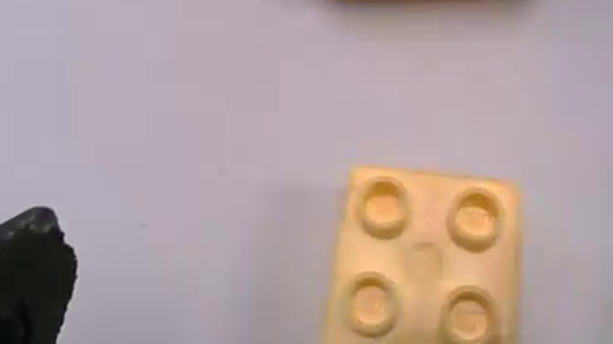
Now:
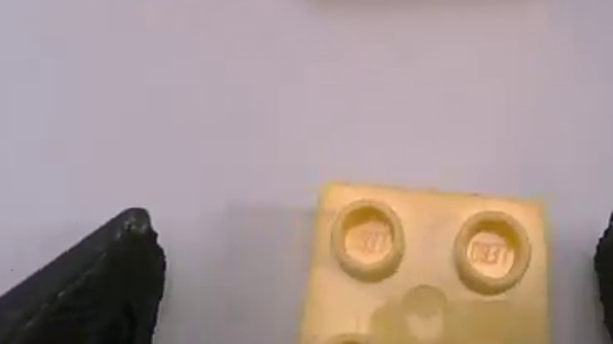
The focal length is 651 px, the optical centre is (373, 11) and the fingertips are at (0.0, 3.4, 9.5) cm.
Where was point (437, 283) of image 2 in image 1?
[435, 240]
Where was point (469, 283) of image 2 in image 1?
[458, 241]
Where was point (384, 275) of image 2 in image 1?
[394, 234]
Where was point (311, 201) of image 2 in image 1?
[339, 180]
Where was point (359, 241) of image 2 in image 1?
[376, 208]
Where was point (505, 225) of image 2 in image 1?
[487, 198]
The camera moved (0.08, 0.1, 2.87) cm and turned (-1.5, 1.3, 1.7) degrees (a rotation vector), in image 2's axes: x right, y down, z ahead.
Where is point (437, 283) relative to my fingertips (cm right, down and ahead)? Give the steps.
Match in image 1: (435, 240)
Lens distortion: small
With the camera's turn undone = (435, 240) rotated by (1.5, -1.3, -1.7) degrees = (426, 219)
Parallax in y = 219 − 283 = -64 px
Pixels from centre = 219 − 11 = 208 px
Depth = (focal length × move down − pixels from centre × move ahead) / parallax = (651 × 0.1 − 208 × 2.87) / (-64) = (65.1 − 596.96) / (-64) = -531.86 / (-64) = 8.3 cm
Right of the camera = (x − centre x) × depth / focal length = (437 − 373) × 8.3 / 651 = 0.8 cm
Down from the camera = (y − centre y) × depth / focal length = (283 − 11) × 8.3 / 651 = 3.5 cm
Offset = (right, down, depth) − fingertips = (0.8, 3.5, 8.3) − (0.0, 3.4, 9.5) = (0.8, 0.1, -1.2) cm
Between the fingers? yes
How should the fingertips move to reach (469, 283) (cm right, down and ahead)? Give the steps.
Match in image 1: (458, 241)
Lens distortion: small
With the camera's turn undone = (458, 241) rotated by (1.5, -1.3, -1.7) degrees = (449, 219)
Parallax in y = 219 − 283 = -64 px
Pixels from centre = 219 − 11 = 208 px
Depth = (focal length × move down − pixels from centre × move ahead) / parallax = (651 × 0.1 − 208 × 2.87) / (-64) = (65.1 − 596.96) / (-64) = -531.86 / (-64) = 8.3 cm
Right of the camera = (x − centre x) × depth / focal length = (469 − 373) × 8.3 / 651 = 1.2 cm
Down from the camera = (y − centre y) × depth / focal length = (283 − 11) × 8.3 / 651 = 3.5 cm
Offset = (right, down, depth) − fingertips = (1.2, 3.5, 8.3) − (0.0, 3.4, 9.5) = (1.2, 0.1, -1.2) cm
Between the fingers? yes
